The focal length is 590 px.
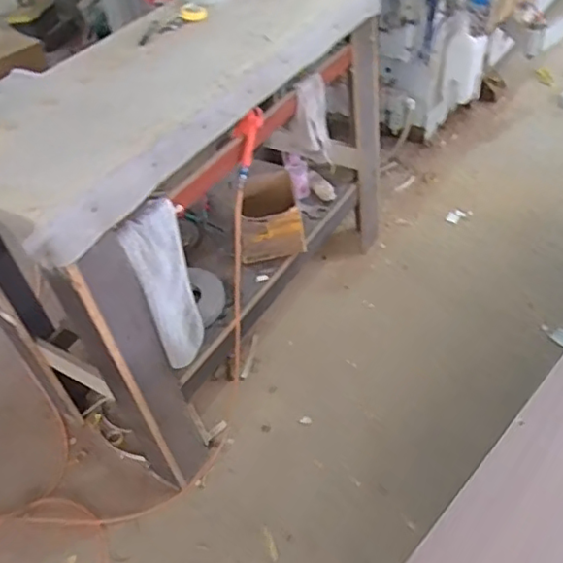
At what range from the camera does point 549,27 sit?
7.556 feet

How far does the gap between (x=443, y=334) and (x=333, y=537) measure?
75.9 cm

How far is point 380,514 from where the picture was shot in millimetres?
1530

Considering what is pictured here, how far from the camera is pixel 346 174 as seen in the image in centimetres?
202.3

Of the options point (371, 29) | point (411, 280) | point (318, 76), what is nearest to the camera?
point (318, 76)

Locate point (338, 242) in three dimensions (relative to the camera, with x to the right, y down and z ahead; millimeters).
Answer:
(216, -149, 2253)

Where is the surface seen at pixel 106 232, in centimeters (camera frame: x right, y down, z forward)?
(-32.9, -9.2, 111.4)

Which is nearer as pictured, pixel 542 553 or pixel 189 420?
pixel 542 553

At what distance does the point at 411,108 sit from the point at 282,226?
3.210 ft

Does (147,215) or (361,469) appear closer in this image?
(147,215)

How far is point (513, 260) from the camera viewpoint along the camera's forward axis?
7.005ft

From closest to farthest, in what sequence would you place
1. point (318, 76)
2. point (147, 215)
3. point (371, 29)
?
1. point (147, 215)
2. point (318, 76)
3. point (371, 29)

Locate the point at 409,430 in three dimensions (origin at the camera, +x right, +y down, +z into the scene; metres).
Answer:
(0.373, 0.435, 1.730)

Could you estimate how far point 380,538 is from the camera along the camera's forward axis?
1.477m

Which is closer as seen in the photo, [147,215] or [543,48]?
[147,215]

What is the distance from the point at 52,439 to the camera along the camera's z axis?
177.3cm

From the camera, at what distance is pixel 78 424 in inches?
71.94

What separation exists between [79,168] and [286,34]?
66.1 cm

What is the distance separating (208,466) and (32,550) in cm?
49.2

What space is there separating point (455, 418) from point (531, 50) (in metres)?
1.518

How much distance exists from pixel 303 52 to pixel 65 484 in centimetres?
132.4

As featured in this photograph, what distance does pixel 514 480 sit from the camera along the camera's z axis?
2.484 ft

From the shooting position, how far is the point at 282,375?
1892 mm
